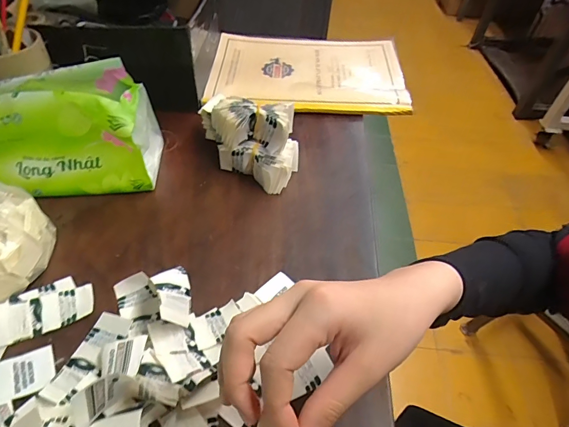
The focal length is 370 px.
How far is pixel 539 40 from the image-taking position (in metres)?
2.214

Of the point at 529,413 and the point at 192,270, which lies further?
the point at 529,413

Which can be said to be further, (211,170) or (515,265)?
(211,170)

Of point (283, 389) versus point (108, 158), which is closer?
point (283, 389)

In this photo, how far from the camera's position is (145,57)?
18.24 inches

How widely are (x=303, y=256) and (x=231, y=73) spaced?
1.147 ft

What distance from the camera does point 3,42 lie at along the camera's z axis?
411 millimetres

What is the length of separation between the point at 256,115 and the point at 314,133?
4.56 inches

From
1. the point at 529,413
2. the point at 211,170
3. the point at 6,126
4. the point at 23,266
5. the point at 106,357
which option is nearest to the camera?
the point at 106,357

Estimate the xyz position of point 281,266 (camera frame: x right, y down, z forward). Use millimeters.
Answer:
(-4, 51, 361)

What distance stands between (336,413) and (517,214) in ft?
5.378

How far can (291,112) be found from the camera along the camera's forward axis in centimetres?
42.7

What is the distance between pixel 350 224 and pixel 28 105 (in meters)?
0.344

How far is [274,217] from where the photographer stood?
40.5 cm

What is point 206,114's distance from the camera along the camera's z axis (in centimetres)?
46.4

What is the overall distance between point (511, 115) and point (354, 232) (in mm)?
1821

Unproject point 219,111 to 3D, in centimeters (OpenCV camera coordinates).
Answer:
(-7.1, -11.1, 40.3)

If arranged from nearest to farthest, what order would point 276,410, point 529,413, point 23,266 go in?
1. point 276,410
2. point 23,266
3. point 529,413

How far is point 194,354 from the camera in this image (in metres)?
0.285

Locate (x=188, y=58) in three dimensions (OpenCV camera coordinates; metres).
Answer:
(-0.122, -0.196, 0.467)

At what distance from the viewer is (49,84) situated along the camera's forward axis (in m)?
0.365

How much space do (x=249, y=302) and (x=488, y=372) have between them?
968 millimetres

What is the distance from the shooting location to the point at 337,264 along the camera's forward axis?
0.368 metres
